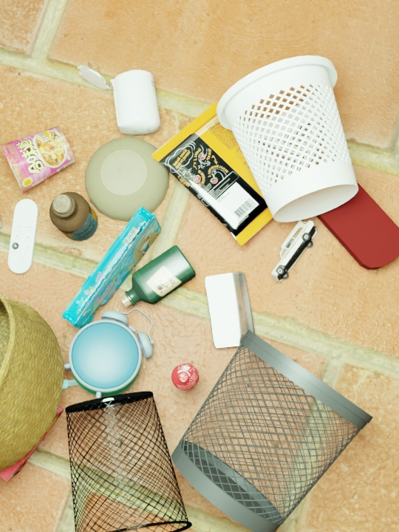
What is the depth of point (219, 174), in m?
1.15
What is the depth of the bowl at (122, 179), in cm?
118.8
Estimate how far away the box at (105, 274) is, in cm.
114.7
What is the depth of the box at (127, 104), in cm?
119.7
